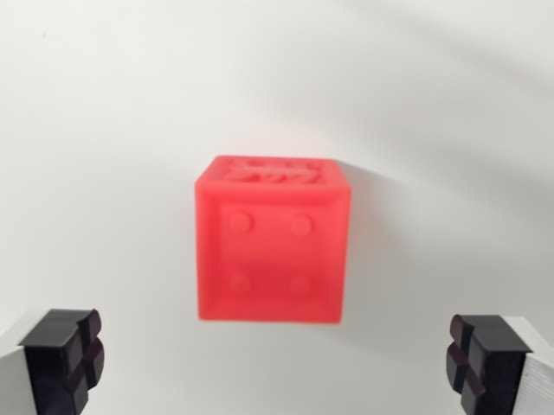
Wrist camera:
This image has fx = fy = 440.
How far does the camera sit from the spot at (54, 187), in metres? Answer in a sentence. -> That's 0.203 m.
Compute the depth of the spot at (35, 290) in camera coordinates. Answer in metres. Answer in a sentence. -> The depth is 0.218 m.
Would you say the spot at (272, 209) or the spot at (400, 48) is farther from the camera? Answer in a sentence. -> The spot at (400, 48) is further.
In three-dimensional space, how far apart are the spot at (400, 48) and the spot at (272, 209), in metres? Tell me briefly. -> Just about 0.092 m.
